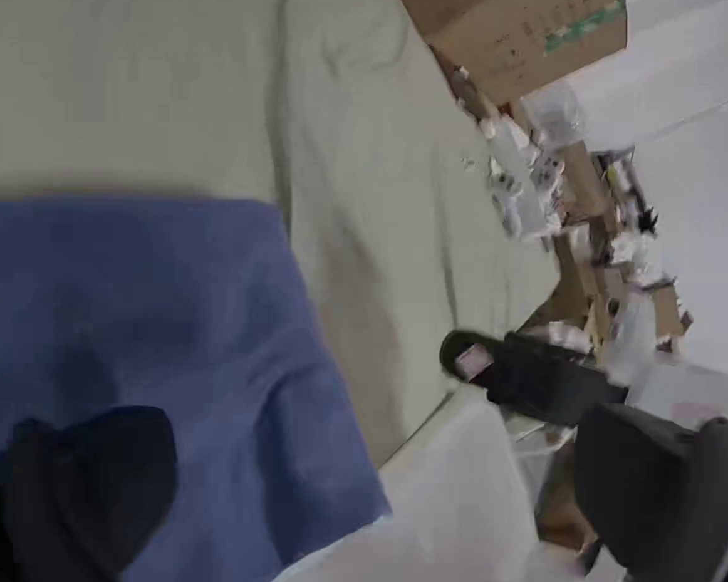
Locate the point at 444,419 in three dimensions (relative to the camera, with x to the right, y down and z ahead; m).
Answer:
(0.073, 0.120, 0.313)

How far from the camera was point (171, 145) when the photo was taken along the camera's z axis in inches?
6.86

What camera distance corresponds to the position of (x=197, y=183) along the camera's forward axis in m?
0.18

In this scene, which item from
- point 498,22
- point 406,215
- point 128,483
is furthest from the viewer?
point 498,22

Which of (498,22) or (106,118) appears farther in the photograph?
(498,22)

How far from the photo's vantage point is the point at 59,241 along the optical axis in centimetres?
11.4

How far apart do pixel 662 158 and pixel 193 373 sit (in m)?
3.11

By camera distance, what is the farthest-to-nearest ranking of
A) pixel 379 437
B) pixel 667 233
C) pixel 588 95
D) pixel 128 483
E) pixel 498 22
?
pixel 667 233
pixel 588 95
pixel 498 22
pixel 379 437
pixel 128 483

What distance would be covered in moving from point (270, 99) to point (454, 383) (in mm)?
310

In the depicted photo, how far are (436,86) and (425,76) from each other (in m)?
0.04

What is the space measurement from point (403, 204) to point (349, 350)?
6.93 inches

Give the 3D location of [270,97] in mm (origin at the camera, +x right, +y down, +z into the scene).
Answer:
(-74, -148, 242)

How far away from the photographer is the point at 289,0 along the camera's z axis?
283 mm

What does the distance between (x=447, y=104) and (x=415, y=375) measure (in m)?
0.51

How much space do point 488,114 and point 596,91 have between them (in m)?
1.90

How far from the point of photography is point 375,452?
0.25 meters

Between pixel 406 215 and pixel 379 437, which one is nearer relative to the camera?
pixel 379 437

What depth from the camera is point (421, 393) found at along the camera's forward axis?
0.999 ft

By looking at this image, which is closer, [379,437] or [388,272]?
[379,437]

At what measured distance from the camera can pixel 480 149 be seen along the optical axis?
66.0 cm

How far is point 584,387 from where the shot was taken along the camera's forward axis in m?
0.17

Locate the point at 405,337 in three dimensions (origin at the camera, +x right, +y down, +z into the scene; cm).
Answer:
(3.5, 4.0, 30.6)

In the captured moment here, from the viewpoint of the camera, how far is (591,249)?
136.1cm
